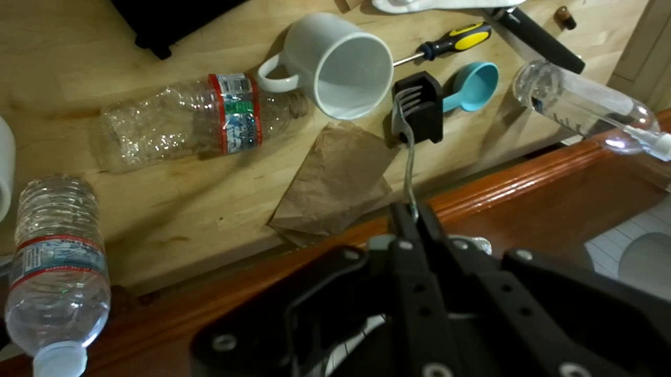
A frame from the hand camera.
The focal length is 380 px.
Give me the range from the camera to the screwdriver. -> about 47.9 centimetres
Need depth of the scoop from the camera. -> about 55.3 centimetres
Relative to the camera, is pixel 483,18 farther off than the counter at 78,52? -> yes
